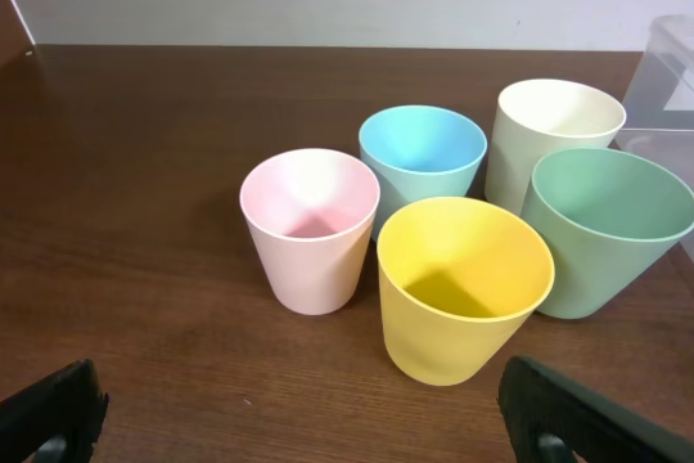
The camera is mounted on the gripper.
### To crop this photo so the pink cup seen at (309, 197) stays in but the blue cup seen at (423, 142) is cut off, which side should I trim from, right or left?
Right.

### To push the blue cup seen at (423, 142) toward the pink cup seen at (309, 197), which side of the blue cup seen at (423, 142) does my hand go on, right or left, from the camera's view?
Right.

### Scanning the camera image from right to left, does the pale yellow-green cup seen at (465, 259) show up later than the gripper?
No.

